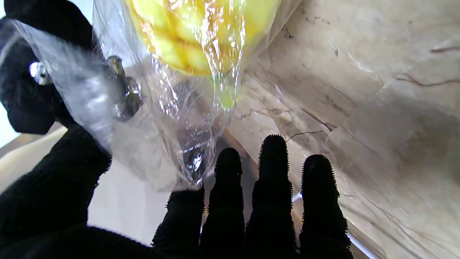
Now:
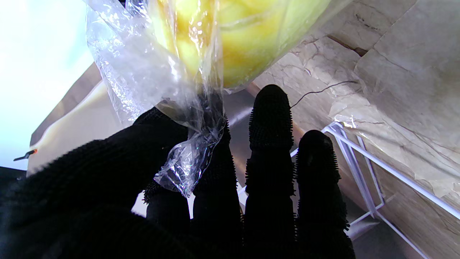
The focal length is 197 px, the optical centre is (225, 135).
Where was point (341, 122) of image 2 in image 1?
hidden
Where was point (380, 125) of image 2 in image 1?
[350, 198]
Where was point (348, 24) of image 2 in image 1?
[319, 101]
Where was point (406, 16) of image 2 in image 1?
[369, 103]
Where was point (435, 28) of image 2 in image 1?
[394, 117]
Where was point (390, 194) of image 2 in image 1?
out of view
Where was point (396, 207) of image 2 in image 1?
out of view
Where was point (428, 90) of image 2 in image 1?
[393, 171]
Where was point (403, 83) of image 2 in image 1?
[370, 161]
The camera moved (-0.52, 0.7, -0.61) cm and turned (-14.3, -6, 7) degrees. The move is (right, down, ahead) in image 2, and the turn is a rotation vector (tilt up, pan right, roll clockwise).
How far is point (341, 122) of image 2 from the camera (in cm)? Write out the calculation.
Same point in image 1: hidden, so can't triangulate
Estimated depth ≈ 21.7 cm
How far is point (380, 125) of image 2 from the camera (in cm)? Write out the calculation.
Same point in image 1: (350, 198)
Lens distortion: small
With the camera's turn undone = (350, 198) rotated by (14.3, 6, -7) degrees = (380, 132)
Disparity in y = 132 - 125 = 7 px, too small to triangulate
Estimated depth ≈ 18.1 cm
